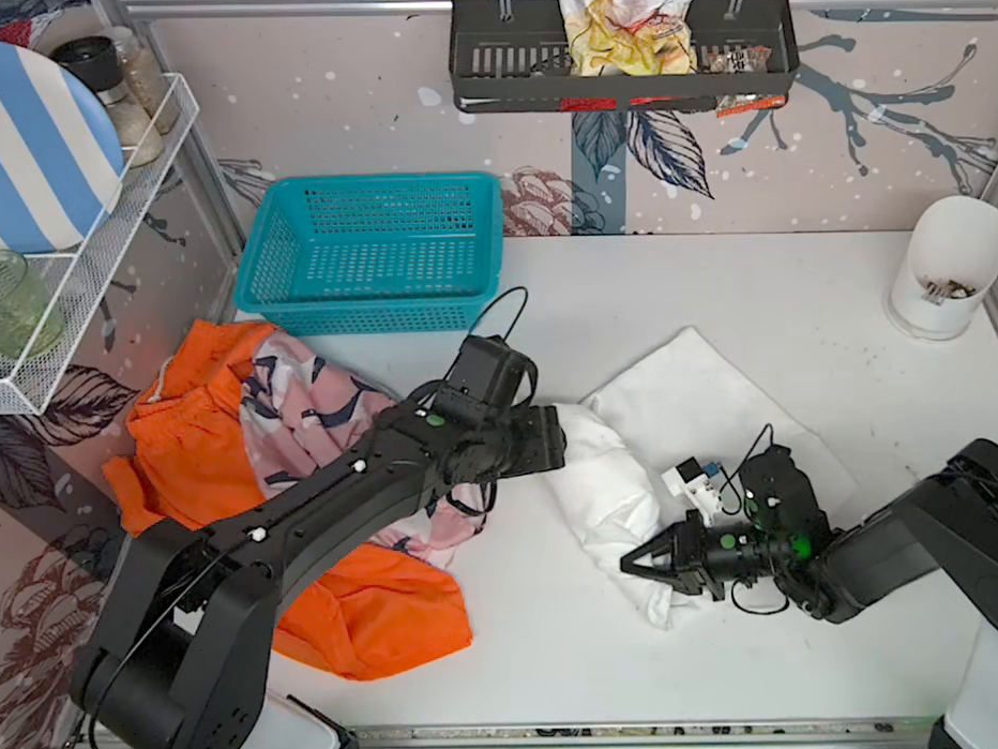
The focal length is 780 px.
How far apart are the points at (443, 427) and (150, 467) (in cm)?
53.5
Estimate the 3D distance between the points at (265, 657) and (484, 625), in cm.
44.0
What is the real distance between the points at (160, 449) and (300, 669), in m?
0.338
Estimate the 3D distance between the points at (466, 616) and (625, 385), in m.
0.353
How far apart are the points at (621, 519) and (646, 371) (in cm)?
23.6
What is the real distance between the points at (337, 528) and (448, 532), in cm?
24.8
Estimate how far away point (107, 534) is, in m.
0.950
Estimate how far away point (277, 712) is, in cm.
55.0
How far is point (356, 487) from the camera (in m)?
0.550
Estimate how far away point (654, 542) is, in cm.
86.0
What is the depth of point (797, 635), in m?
0.852
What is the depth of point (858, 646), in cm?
84.8
